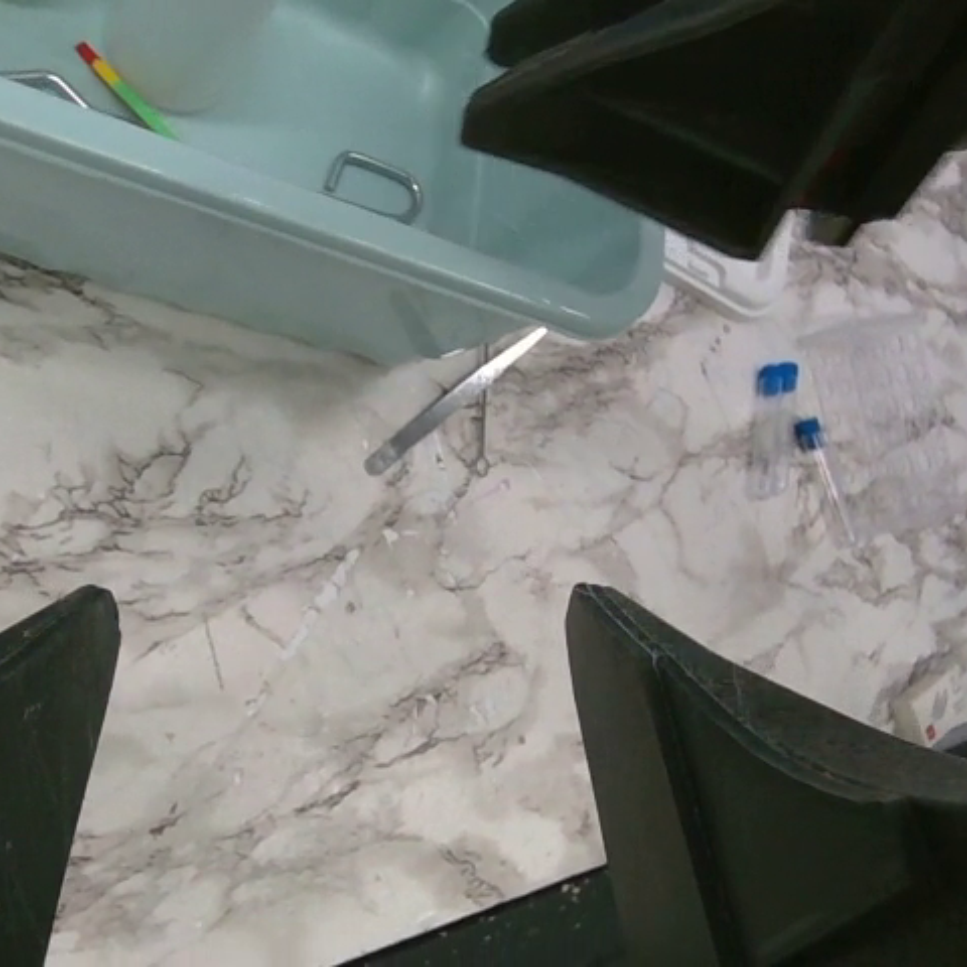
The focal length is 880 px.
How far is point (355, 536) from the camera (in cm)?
39.4
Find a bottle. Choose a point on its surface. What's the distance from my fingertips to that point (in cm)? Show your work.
Where the fingertips would meet: at (345, 605), depth: about 14.9 cm
Bottle: at (182, 41), depth: about 33.8 cm
Forward = object depth - fingertip depth = 33.8 - 14.9 = 18.9 cm
Right of the fingertips: about -7.3 cm
Down from the fingertips: about -19.6 cm
Total distance = sqrt(forward^2 + right^2 + down^2) = sqrt(18.9^2 + (-7.3)^2 + (-19.6)^2) = 28.2 cm
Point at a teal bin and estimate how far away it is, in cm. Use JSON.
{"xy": [335, 287], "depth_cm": 31.7}
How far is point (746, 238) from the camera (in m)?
0.21
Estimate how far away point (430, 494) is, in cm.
41.5
